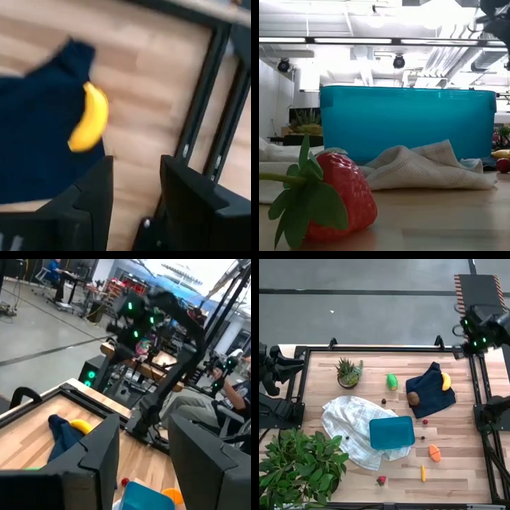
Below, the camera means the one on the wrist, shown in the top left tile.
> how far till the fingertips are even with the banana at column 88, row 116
206 millimeters
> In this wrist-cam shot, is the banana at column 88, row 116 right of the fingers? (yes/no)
No
